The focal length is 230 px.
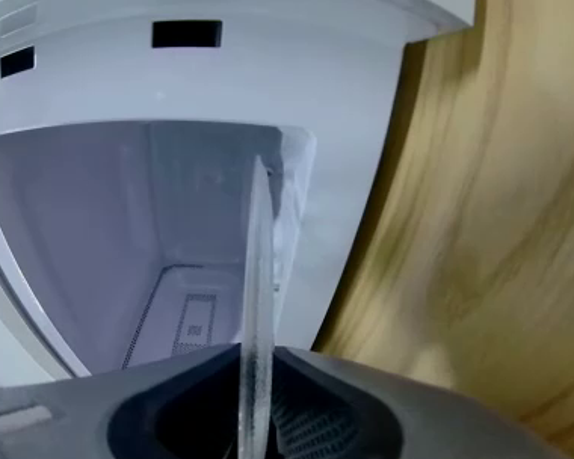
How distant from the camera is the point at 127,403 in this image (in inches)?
1.75

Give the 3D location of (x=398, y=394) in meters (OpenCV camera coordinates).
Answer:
(0.034, 0.049, 0.056)

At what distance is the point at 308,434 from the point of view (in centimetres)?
6.8

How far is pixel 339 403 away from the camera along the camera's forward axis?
5.9 cm

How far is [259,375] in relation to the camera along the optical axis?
0.094 m

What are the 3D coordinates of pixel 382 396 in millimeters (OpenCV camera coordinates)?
(29, 49, 57)

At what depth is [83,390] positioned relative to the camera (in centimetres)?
4.4

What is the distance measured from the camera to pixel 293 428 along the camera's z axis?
0.077m

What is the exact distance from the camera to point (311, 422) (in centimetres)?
6.8

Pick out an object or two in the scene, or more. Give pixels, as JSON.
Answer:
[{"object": "clear glass turntable plate", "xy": [256, 260]}]

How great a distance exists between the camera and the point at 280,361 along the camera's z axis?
8.8 centimetres
